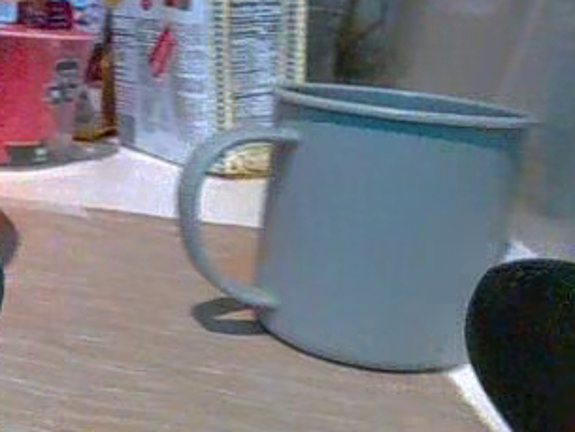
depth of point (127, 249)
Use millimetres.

322

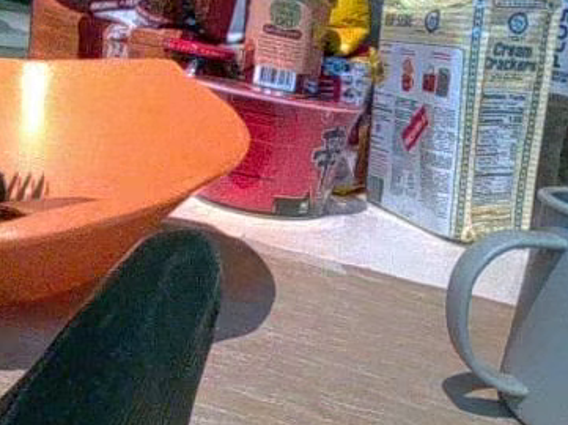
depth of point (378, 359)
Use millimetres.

249

